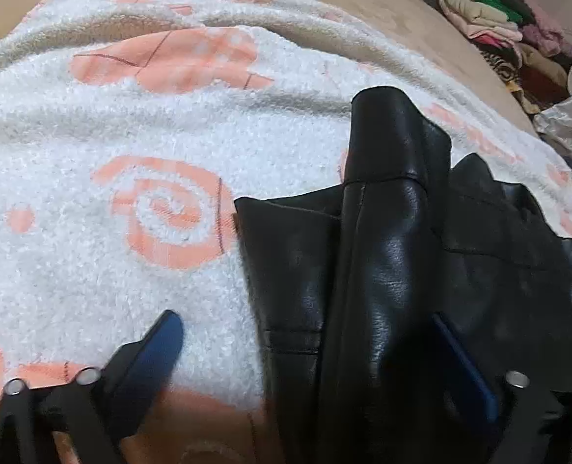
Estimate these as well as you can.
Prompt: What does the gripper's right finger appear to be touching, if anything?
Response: It appears to be touching a shiny black leather-like item.

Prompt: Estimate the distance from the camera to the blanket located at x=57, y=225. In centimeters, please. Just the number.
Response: 10.8

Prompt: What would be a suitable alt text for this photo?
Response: A robot gripper reaches toward a black leather-like garment lying on a white cloth with a peach-colored pattern.

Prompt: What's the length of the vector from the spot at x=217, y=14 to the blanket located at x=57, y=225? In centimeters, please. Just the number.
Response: 22.7

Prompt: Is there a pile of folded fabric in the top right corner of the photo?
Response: Yes, folded fabrics are piled in the top right corner.

